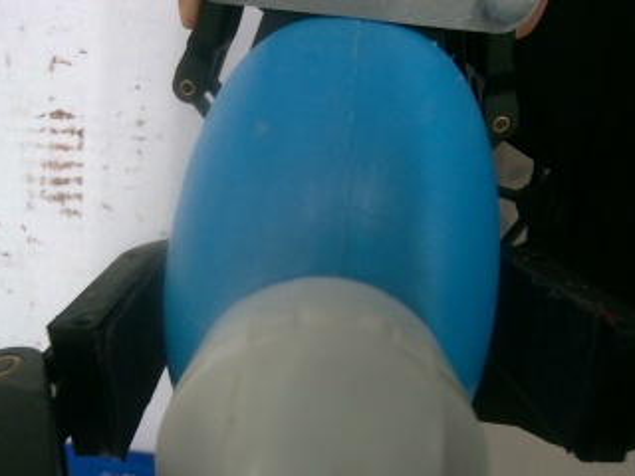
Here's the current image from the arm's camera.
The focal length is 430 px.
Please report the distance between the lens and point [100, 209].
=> 29.7 centimetres.
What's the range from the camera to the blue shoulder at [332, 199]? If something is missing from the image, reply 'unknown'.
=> 7.6 centimetres.
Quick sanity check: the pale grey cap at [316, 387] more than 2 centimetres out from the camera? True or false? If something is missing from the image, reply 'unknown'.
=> True.
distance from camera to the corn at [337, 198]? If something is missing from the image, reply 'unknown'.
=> unknown
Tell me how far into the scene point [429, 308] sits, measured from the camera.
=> 7.7 centimetres.
